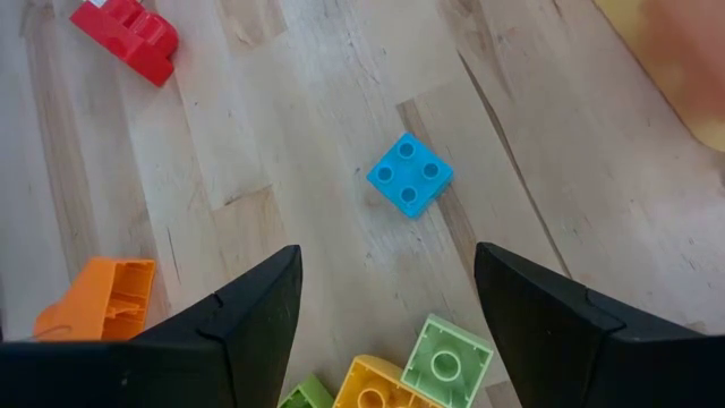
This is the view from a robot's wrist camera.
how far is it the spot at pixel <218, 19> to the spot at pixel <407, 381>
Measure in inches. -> Straight line: 10.1 inches.
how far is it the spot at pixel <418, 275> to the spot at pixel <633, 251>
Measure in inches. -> Straight line: 4.0 inches.
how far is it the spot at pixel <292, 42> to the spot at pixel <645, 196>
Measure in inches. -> Straight line: 8.5 inches.
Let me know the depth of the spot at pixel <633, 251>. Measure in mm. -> That's 173 millimeters.
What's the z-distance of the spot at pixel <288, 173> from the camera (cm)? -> Close to 22.5 centimeters.
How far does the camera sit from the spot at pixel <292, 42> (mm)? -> Around 237 millimeters.
